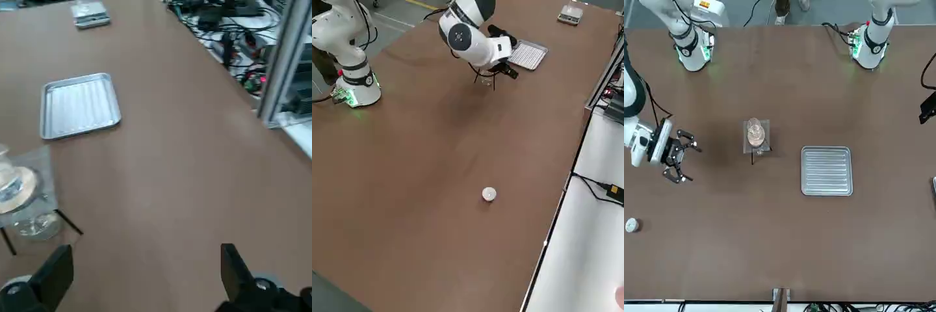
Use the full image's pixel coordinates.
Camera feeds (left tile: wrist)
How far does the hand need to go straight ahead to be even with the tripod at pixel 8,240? 0.242m ahead.
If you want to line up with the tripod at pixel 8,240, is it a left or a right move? Left for the tripod at pixel 8,240.
